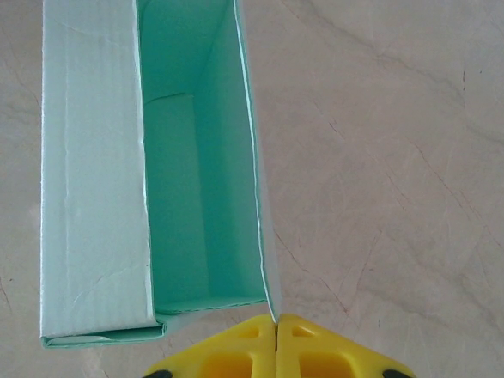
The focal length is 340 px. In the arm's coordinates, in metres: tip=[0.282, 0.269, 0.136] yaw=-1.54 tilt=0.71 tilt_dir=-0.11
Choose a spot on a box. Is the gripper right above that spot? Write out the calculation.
Box: pixel (157, 234)
Spot straight below the gripper: (252, 309)
Error right in the image ≈ -0.060 m
Error up in the image ≈ 0.047 m
Image right, in the arm's axes = (cos(yaw), sin(yaw)) = (cos(-1.54), sin(-1.54)) = (0.031, -1.000)
Image up, in the arm's axes = (-sin(yaw), cos(yaw)) = (1.000, 0.031)
Move = error right × image right + error up × image up = -0.060 × (0.031, -1.000) + 0.047 × (1.000, 0.031) = (0.045, 0.061) m
Goal = tip + move = (0.282, 0.269) + (0.045, 0.061) = (0.327, 0.330) m
Length of the move = √(0.045² + 0.061²) = 0.076 m
Lined up (within 0.02 m)? 0.076 ≥ 0.02, so no
